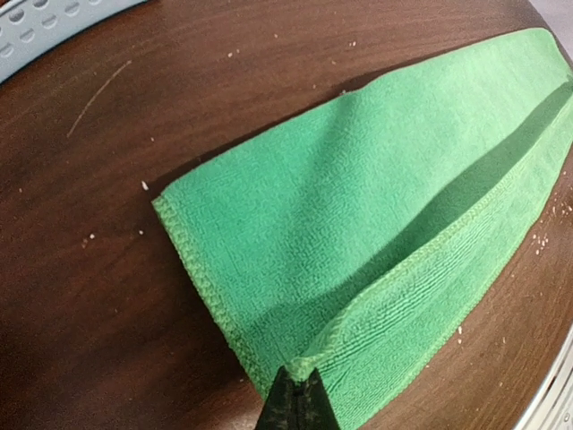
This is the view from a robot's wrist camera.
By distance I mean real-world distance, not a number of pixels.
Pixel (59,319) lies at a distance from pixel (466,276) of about 223 mm.
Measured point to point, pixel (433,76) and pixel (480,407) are 241 mm apart.
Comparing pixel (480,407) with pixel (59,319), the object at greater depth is pixel (480,407).
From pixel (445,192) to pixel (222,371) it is 160 mm.
